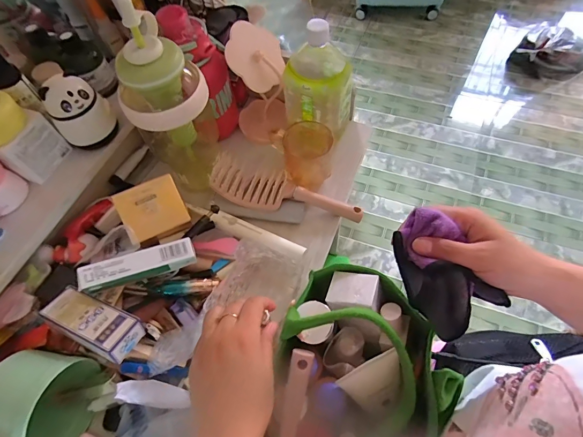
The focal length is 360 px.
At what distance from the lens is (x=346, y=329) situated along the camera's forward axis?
1.405ft

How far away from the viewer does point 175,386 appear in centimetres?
41.8

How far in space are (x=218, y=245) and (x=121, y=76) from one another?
9.64 inches

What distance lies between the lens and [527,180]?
1293 mm

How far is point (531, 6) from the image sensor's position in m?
1.82

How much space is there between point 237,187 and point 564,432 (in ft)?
1.47

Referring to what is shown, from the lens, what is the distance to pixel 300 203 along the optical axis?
55.0cm

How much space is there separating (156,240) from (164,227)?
30mm

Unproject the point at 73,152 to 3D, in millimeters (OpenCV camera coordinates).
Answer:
(-314, -95, 514)

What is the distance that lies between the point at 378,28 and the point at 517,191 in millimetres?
1051

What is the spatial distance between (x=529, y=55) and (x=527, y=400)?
174.6 centimetres

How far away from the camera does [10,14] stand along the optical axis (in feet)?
1.89

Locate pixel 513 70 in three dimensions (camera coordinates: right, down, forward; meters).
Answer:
(0.960, -0.638, 1.538)

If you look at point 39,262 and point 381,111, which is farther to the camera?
point 381,111

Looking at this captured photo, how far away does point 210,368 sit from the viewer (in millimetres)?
283

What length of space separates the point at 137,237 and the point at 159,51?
0.23 metres

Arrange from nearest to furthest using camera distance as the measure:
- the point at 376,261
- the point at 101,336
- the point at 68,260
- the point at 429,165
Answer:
the point at 101,336 → the point at 68,260 → the point at 376,261 → the point at 429,165

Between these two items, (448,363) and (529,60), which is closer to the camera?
(448,363)

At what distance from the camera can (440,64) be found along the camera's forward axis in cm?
162.1

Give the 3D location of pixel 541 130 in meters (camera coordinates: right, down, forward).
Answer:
(0.983, -0.347, 1.400)

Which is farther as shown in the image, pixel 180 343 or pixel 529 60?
pixel 529 60

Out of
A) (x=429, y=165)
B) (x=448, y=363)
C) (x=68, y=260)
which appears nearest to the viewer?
(x=448, y=363)

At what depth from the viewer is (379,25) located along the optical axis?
1773 mm
